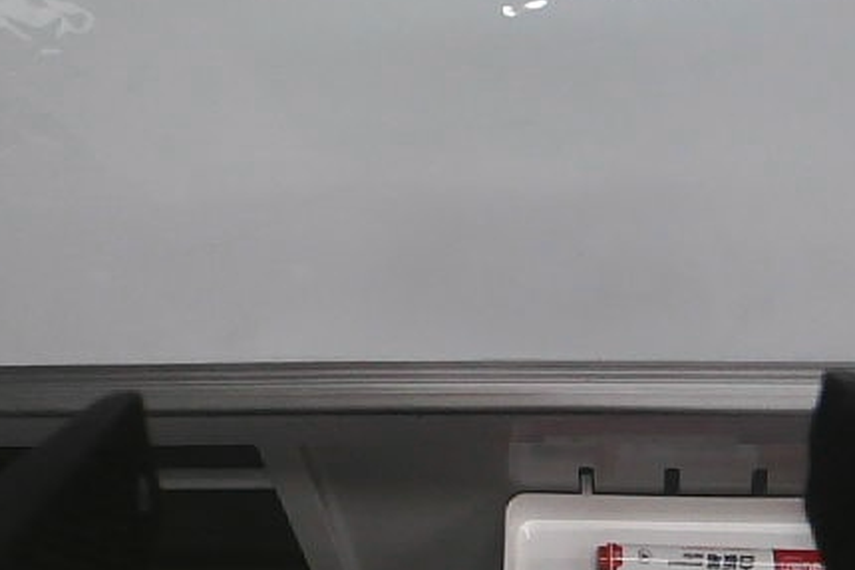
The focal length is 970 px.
Seen from the gripper's frame, the fingertips reach the white tray at (553, 531) by moving 3.6 cm to the right, 24.3 cm down and 27.5 cm forward.
